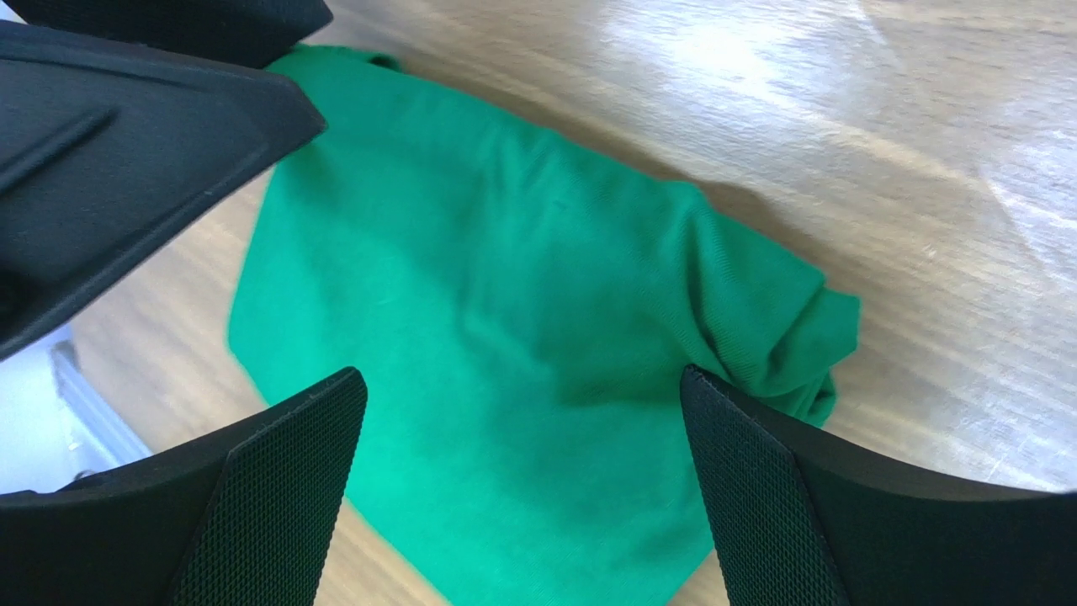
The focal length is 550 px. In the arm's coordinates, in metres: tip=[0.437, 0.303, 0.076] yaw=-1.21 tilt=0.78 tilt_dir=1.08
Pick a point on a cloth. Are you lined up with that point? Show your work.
Cloth: at (484, 266)
Going straight down, the gripper lands at: (573, 347)
Offset right in the picture ≈ -0.036 m
Offset up in the picture ≈ 0.021 m
Picture right, in the arm's axes = (cos(yaw), sin(yaw)) = (cos(-1.21), sin(-1.21)) = (0.353, -0.936)
Picture up, in the arm's axes = (-sin(yaw), cos(yaw)) = (0.936, 0.353)
Move = offset right · picture right + offset up · picture up = -0.036 · (0.353, -0.936) + 0.021 · (0.936, 0.353) = (0.007, 0.041) m
Goal = tip + move = (0.437, 0.303) + (0.007, 0.041) = (0.444, 0.344) m
Distance to move = √(0.007² + 0.041²) = 0.042 m
Lined up (within 0.02 m)? 0.042 ≥ 0.02, so no
